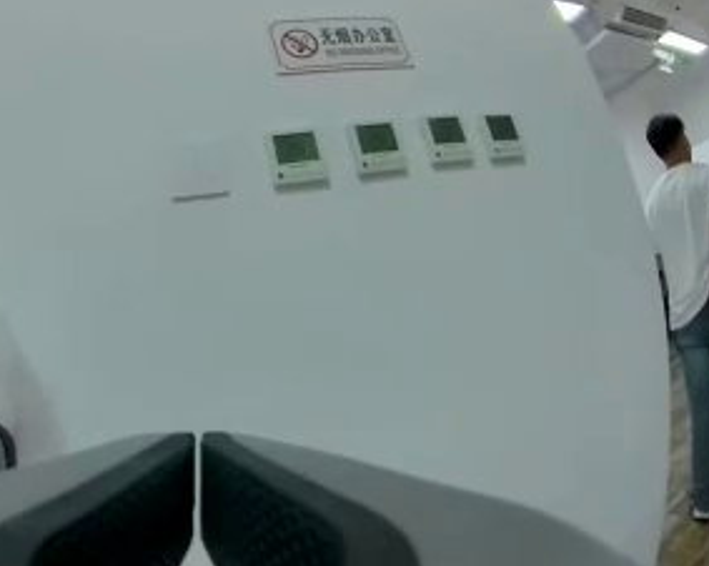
Can you measure the point at (46, 442) to the point at (289, 291), in cm? Digits only. 41.3
What depth does the camera see the point at (68, 68) at, in cm? Digits only. 43.6
closer one? the point at (234, 53) / the point at (46, 442) point at (46, 442)
